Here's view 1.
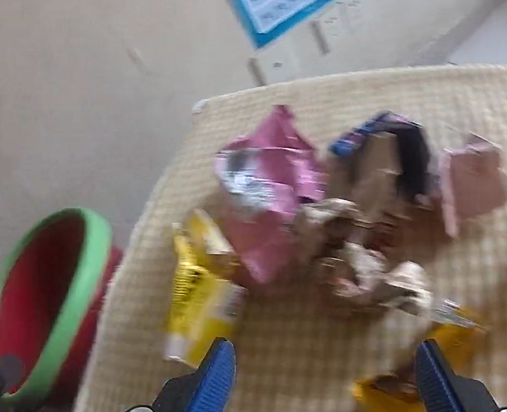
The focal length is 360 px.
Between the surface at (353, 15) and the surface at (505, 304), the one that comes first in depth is the surface at (505, 304).
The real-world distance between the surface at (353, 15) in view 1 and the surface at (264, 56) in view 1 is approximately 27.4cm.
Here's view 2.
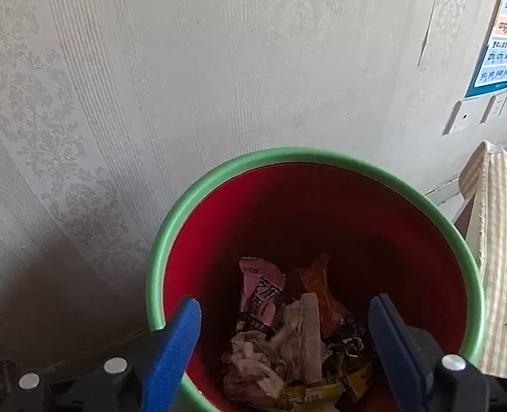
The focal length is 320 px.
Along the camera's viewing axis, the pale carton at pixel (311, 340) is 32.8cm out.
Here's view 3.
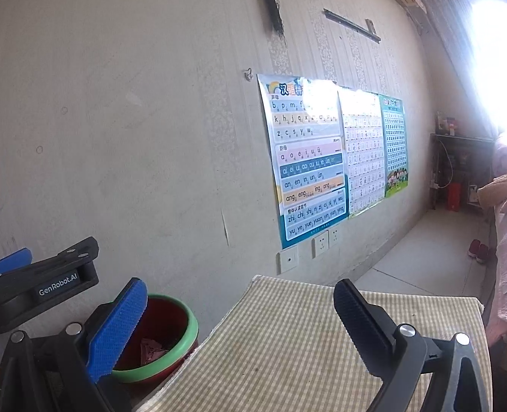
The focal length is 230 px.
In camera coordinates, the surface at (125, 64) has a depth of 43.7cm.
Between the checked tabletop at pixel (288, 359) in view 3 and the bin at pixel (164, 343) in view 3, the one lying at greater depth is the bin.
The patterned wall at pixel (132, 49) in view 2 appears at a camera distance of 23.4cm.
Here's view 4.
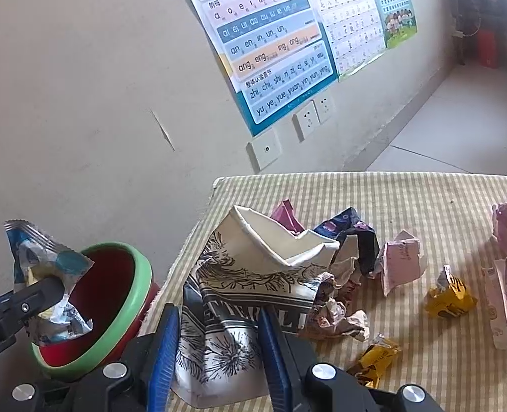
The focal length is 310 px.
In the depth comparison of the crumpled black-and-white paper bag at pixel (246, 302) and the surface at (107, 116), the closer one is the crumpled black-and-white paper bag at pixel (246, 302).
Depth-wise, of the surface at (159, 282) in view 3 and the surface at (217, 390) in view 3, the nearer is the surface at (217, 390) in view 3.
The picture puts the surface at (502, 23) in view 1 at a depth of 106.8cm.
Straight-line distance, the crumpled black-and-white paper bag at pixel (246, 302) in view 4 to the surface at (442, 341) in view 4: 23.5cm.
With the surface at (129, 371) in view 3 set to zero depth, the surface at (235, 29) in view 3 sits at 30.5cm.
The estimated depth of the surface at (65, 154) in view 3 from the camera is 40.5cm.
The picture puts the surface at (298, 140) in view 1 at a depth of 27.0cm.
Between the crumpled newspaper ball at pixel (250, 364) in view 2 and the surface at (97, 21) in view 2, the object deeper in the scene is the crumpled newspaper ball at pixel (250, 364) in view 2.
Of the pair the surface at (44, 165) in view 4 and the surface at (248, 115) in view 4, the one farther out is the surface at (248, 115) in view 4.
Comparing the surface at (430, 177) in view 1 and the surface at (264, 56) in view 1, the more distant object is the surface at (264, 56) in view 1.
